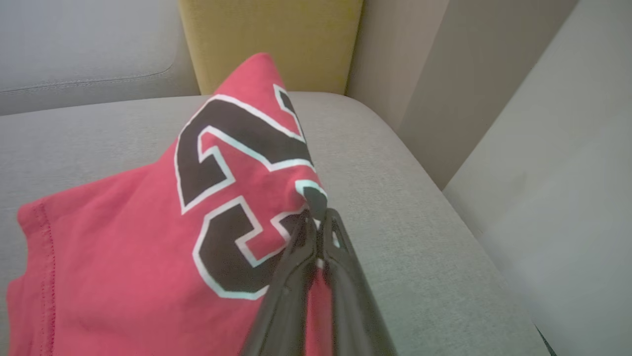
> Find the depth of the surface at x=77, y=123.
About 284 mm.
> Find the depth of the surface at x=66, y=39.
About 445 mm.
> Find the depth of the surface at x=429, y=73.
About 358 mm.
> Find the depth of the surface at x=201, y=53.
About 424 mm.
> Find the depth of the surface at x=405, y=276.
About 203 mm.
